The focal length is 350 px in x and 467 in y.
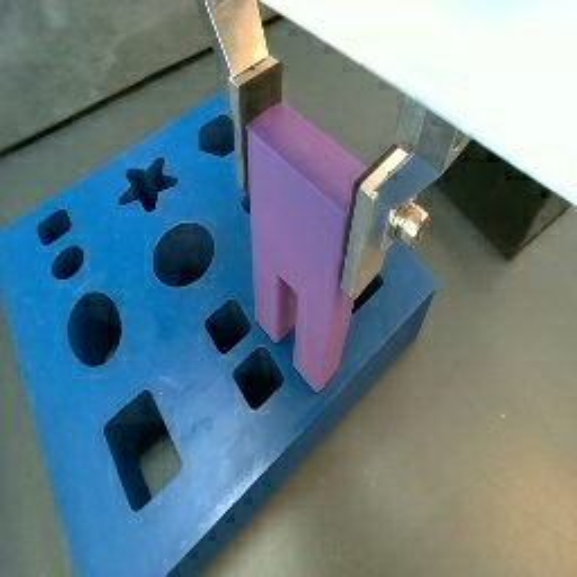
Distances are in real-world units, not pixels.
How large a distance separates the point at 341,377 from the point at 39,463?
0.681 ft

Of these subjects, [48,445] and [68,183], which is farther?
[68,183]

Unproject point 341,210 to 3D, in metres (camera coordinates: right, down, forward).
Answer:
(0.020, -0.021, 0.120)

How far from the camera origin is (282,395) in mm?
196

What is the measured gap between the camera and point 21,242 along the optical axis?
0.256m

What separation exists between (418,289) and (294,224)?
113 mm

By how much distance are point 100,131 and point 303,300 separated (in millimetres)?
337

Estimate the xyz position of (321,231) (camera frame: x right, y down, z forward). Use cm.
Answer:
(1.5, -1.7, 13.2)

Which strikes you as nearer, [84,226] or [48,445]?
[48,445]

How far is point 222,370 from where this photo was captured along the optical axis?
0.204 metres

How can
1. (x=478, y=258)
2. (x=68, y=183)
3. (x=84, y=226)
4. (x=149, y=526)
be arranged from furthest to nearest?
(x=68, y=183)
(x=478, y=258)
(x=84, y=226)
(x=149, y=526)

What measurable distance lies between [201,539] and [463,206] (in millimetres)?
283

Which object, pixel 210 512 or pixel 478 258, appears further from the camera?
pixel 478 258

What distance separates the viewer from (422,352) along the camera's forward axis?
0.256 meters

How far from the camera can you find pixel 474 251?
0.960ft

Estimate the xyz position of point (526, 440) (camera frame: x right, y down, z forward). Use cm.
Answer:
(15.8, 7.3, 22.6)

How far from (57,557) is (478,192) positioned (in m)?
0.358

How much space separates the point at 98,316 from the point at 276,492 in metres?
0.152

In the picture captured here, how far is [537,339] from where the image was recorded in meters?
0.256

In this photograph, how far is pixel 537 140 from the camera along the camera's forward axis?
62 millimetres

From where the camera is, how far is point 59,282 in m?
0.238

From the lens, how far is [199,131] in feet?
0.983

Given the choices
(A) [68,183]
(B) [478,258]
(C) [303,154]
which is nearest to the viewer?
(C) [303,154]
